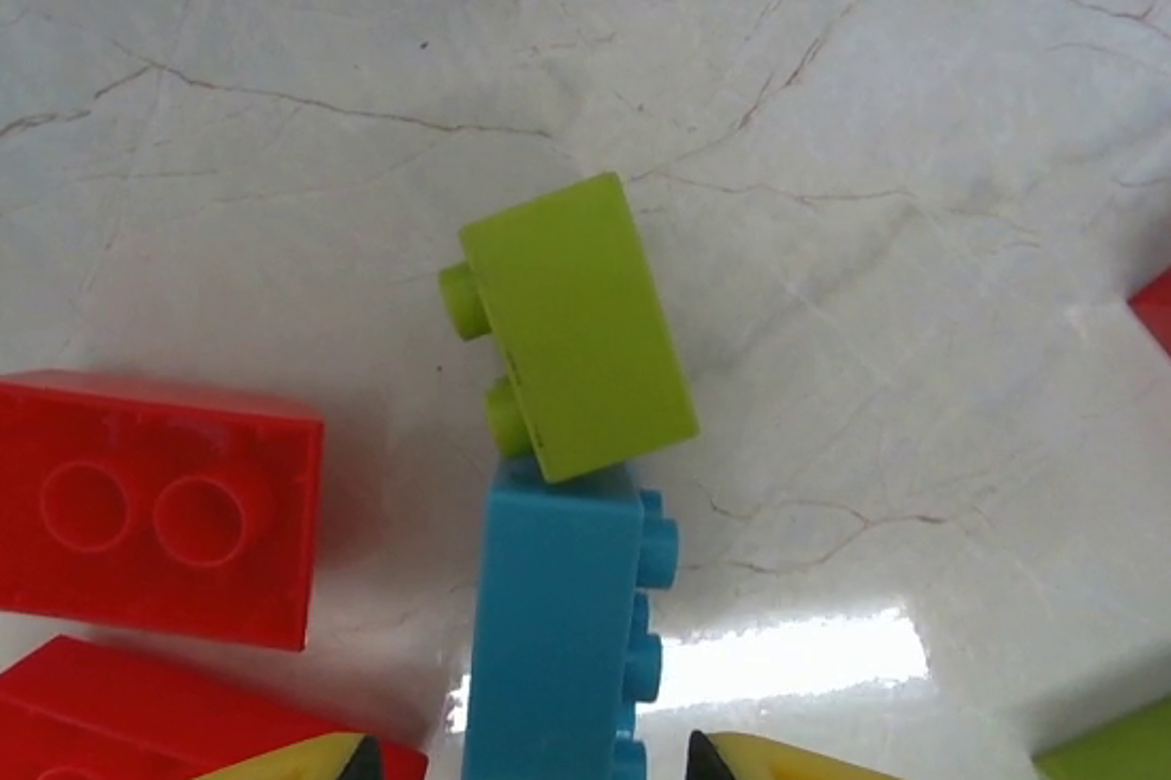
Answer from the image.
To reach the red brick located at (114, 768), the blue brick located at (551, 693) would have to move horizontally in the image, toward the left.
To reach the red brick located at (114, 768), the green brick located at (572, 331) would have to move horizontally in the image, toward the left.
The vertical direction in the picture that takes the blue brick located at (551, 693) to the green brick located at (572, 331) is up.
